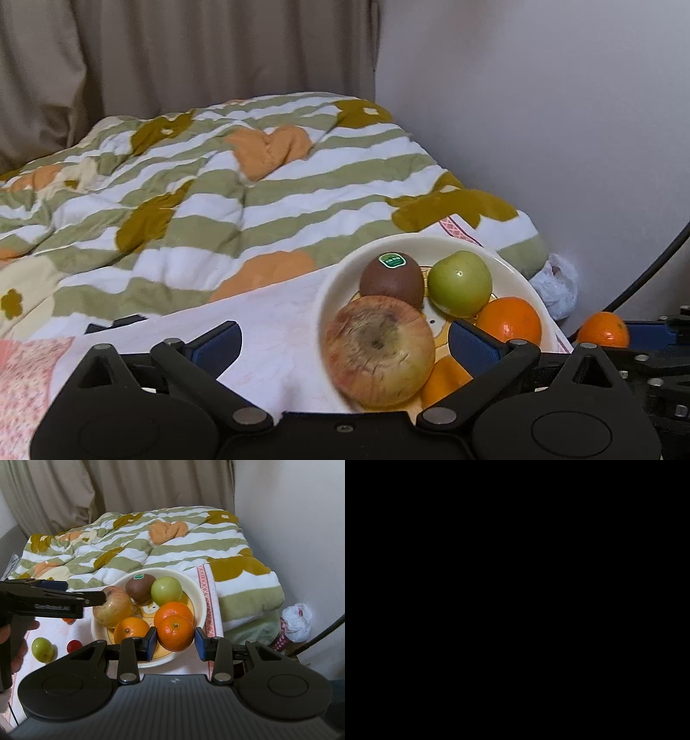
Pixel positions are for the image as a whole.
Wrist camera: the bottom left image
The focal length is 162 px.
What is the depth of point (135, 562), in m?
0.68
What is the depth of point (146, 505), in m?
1.24
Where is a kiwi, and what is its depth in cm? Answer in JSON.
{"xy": [140, 588], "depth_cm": 28.4}
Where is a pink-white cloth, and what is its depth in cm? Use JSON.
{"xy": [56, 630], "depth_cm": 29.0}
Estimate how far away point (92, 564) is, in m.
0.74
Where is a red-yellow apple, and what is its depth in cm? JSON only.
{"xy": [113, 607], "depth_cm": 23.4}
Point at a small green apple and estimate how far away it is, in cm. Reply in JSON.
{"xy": [42, 649], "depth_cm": 21.5}
